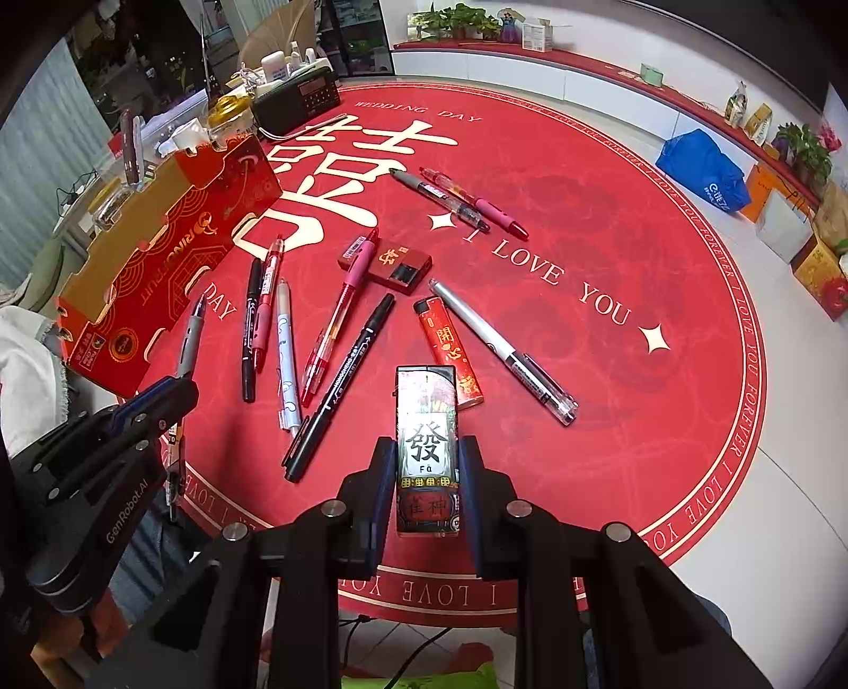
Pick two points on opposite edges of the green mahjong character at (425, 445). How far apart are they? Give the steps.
Actual size ≈ 1.3 cm
Edges: (415, 459), (437, 432)
Apparent size = √((437 − 415)² + (459 − 432)²) = 35 px
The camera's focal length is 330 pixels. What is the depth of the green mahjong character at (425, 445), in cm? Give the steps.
Depth = focal length × actual size / apparent size = 330 × 1.3 / 35 = 12.3 cm
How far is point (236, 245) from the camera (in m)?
0.293
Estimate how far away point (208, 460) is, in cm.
19.5
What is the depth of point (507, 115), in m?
0.352
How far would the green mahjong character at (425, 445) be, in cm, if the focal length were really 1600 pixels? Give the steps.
Depth = focal length × actual size / apparent size = 1600 × 1.3 / 35 = 59.4 cm
